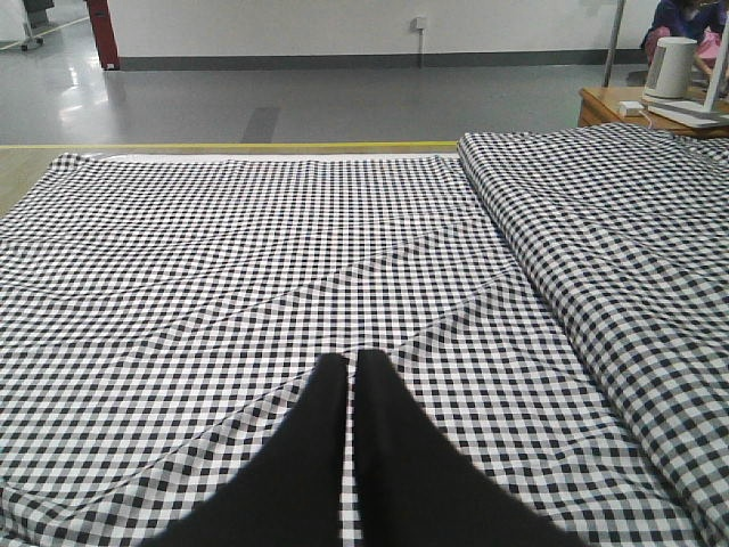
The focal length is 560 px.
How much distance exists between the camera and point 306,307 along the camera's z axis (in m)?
0.90

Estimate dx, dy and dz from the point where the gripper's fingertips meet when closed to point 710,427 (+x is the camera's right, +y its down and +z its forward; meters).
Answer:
(0.357, 0.146, 0.446)

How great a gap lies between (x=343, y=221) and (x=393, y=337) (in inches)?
15.36

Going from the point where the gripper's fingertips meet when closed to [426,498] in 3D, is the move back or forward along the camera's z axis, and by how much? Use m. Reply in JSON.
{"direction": "back", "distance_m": 0.053}

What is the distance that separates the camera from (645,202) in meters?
1.02

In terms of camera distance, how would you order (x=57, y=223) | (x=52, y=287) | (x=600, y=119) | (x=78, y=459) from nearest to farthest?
(x=78, y=459) → (x=52, y=287) → (x=57, y=223) → (x=600, y=119)

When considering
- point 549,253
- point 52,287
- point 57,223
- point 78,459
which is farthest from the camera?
point 57,223

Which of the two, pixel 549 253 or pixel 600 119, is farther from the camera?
pixel 600 119

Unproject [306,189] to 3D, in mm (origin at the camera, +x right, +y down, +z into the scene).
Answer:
(-105, -143, 1310)

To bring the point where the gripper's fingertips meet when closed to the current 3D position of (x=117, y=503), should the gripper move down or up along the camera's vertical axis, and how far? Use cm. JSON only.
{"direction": "down", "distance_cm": 22.6}

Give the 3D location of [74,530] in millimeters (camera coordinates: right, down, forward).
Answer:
(-267, 269, 547)

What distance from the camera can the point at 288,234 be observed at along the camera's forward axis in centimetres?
111.2

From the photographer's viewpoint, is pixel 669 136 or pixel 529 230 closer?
pixel 529 230

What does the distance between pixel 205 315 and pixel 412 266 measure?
36.2 centimetres

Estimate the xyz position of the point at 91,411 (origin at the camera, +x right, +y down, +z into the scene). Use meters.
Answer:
(-0.323, 0.200, 0.705)

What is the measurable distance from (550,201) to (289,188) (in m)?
0.58

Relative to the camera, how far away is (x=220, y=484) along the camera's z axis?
0.61 metres

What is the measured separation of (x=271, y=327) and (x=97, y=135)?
312.8 cm

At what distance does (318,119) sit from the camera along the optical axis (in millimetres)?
3613

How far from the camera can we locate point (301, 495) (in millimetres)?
68

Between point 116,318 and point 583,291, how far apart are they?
0.70m

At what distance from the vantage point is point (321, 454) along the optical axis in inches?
3.07

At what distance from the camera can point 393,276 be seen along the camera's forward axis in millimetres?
969

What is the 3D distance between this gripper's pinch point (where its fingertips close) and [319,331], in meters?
0.73

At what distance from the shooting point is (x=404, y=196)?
49.48 inches

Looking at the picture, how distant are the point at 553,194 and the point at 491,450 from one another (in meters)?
0.60

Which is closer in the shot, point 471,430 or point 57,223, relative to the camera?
point 471,430
